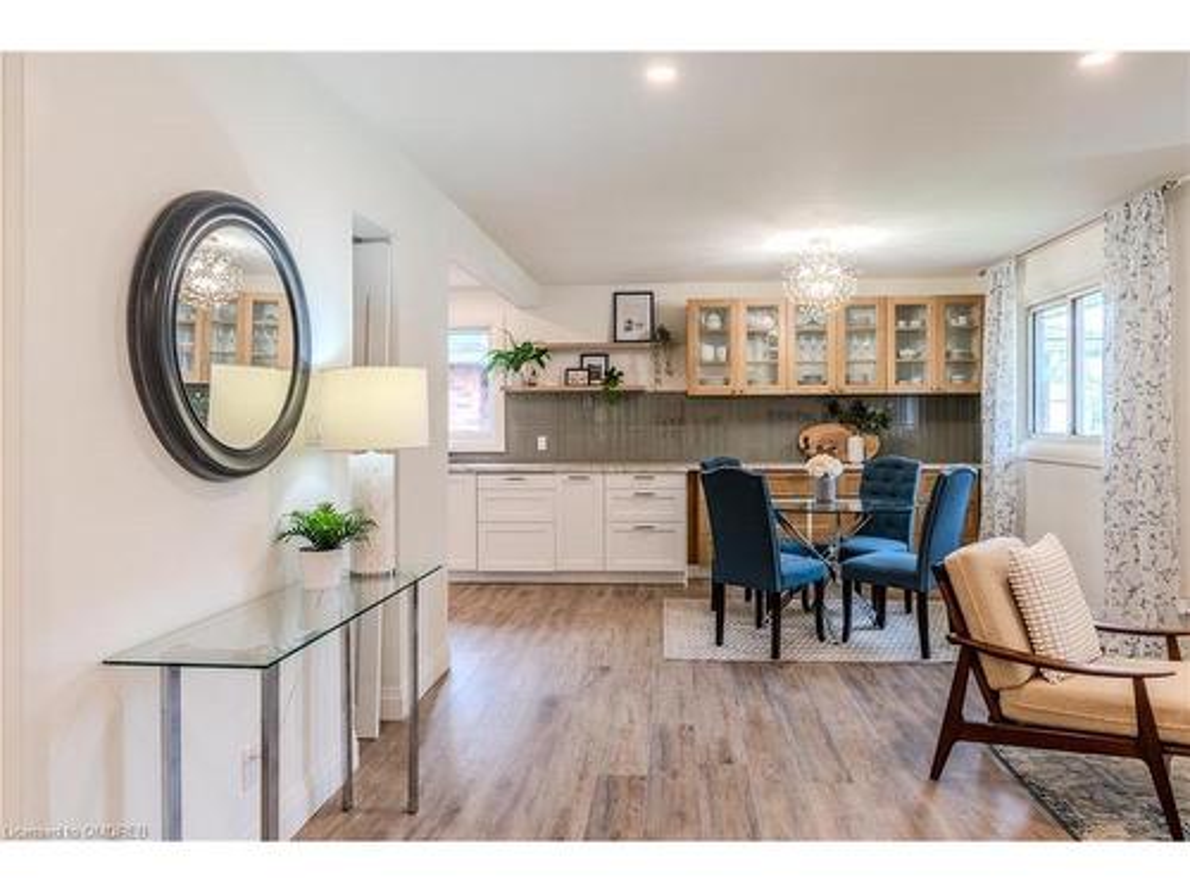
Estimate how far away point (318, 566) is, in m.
2.381
